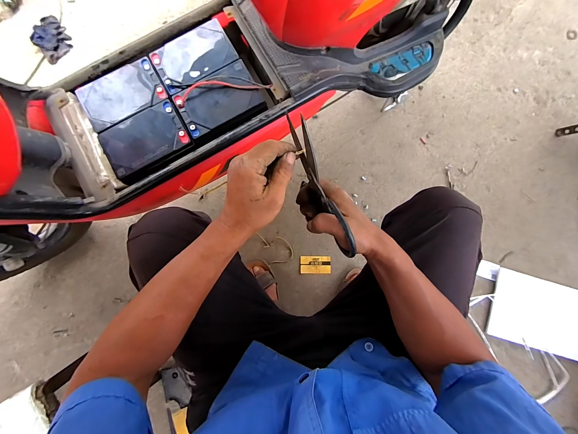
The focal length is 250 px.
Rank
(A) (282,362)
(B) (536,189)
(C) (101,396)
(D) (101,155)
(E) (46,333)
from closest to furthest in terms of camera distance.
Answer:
(C) (101,396) → (A) (282,362) → (D) (101,155) → (E) (46,333) → (B) (536,189)

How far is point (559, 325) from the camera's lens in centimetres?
66.0

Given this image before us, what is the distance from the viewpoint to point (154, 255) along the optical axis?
1.143 feet

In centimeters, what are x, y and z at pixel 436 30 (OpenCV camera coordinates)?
(30.3, -38.3, 51.3)

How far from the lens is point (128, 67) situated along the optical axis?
465 millimetres

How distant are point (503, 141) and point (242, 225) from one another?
92.8 cm

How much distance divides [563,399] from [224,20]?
119.6 cm

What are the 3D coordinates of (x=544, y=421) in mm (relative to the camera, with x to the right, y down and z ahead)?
(263, 210, 257)

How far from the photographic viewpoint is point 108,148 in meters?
0.444

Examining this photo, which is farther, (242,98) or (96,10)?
(96,10)

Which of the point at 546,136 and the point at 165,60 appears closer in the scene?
the point at 165,60

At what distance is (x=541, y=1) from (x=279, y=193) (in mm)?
1263

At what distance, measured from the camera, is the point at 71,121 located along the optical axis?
447 millimetres

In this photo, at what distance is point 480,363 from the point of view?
322 millimetres

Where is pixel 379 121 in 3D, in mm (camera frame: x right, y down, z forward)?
(295, -310, 817)

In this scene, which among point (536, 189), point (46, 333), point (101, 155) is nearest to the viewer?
point (101, 155)

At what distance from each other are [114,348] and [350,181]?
2.233 feet

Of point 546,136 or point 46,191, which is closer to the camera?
point 46,191

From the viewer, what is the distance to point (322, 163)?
0.794 meters

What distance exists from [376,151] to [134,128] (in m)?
0.660

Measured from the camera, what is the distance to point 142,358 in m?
0.283

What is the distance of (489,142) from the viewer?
2.622 feet

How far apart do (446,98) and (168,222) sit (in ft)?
3.028
